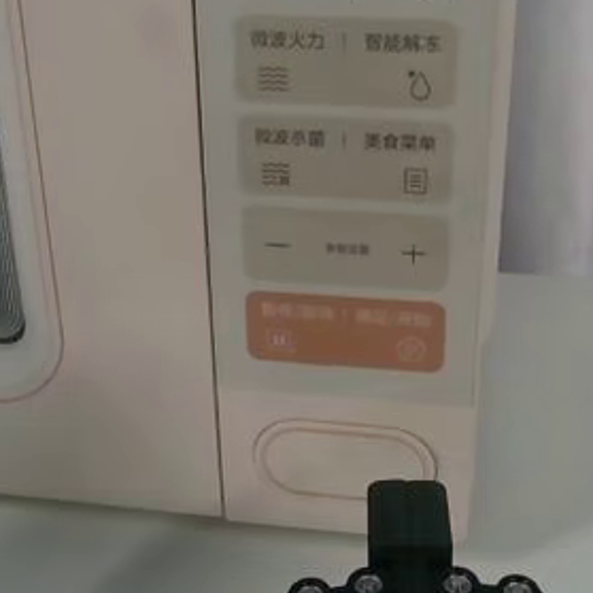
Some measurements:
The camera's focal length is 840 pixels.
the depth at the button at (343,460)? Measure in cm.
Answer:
26.8
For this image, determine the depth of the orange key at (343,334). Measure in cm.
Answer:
25.1
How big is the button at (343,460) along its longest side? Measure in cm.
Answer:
5.8
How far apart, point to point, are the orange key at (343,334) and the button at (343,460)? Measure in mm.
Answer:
46
